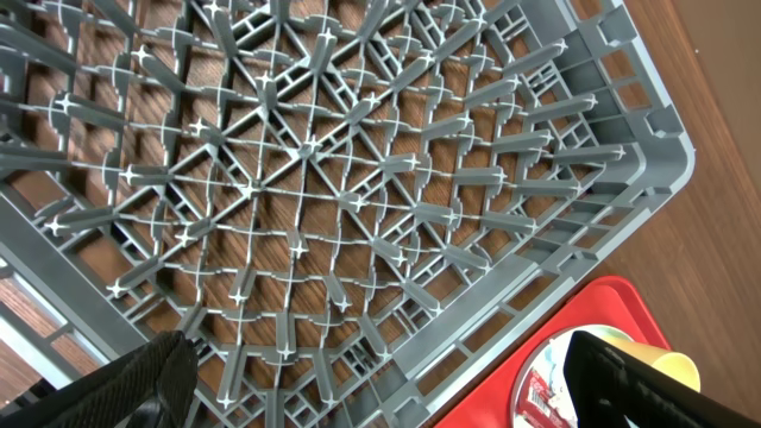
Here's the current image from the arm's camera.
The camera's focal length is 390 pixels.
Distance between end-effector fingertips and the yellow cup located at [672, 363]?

408 mm

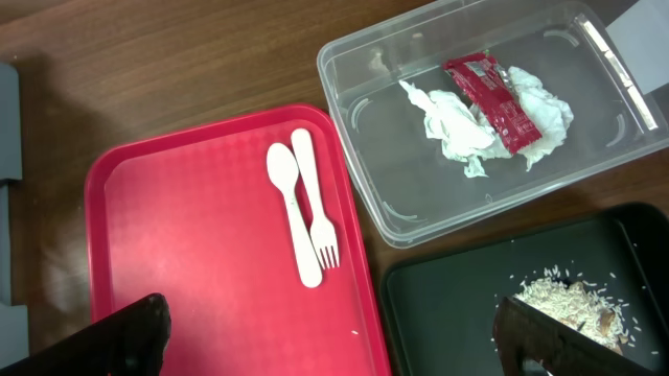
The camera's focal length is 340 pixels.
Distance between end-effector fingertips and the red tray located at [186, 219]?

333 mm

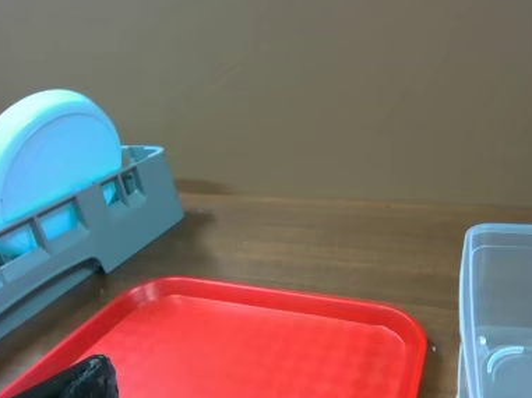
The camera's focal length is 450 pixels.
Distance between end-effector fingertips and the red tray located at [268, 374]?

276 mm

